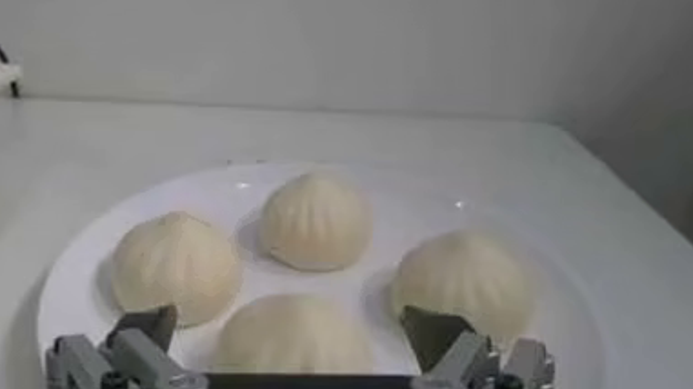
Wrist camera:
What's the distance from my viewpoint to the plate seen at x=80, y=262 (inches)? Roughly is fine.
It's 14 in away.
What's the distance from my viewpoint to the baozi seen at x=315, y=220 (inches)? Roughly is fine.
It's 15 in away.
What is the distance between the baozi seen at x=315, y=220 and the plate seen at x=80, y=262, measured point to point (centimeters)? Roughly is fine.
I get 15 cm.
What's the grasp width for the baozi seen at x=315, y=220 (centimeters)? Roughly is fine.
Roughly 8 cm.
